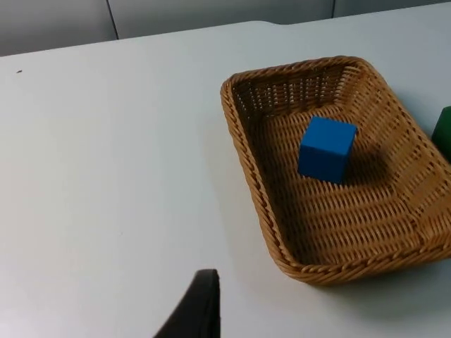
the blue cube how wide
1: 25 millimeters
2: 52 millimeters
2
